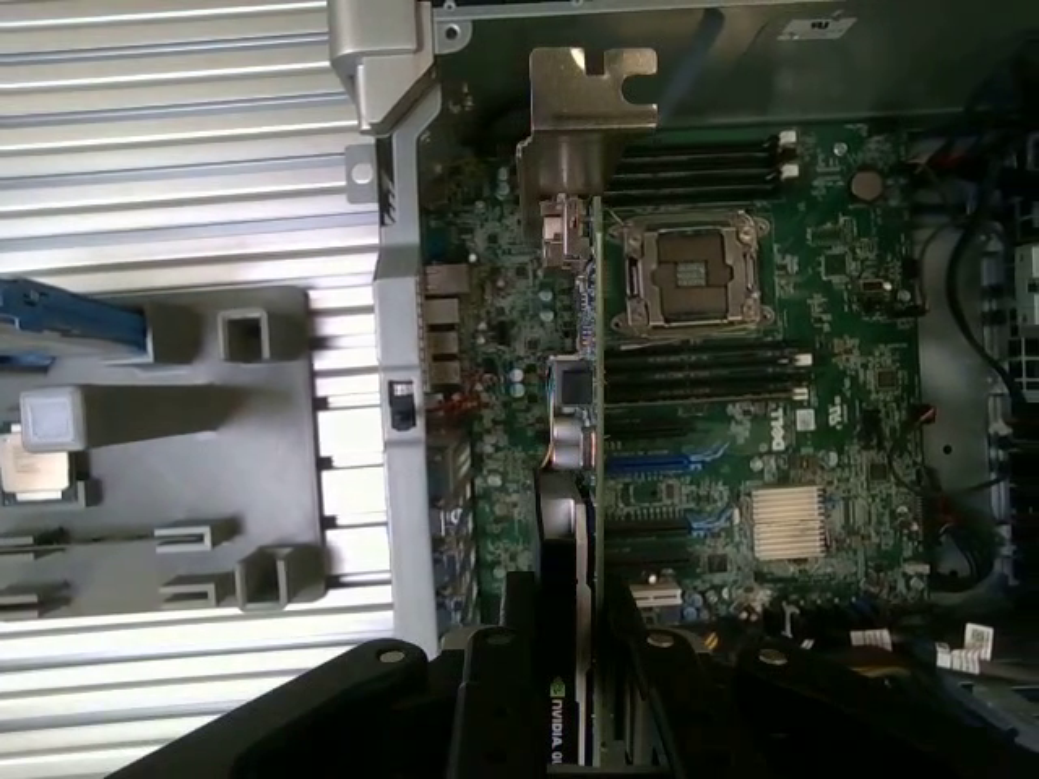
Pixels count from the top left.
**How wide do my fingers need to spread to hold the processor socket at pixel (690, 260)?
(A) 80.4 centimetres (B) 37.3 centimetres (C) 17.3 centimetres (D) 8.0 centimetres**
D

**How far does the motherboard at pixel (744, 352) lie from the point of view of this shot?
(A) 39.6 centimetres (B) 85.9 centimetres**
A

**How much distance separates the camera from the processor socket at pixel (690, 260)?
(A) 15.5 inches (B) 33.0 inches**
A

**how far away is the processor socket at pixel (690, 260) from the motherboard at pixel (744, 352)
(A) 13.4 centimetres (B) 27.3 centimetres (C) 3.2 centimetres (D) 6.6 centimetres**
D

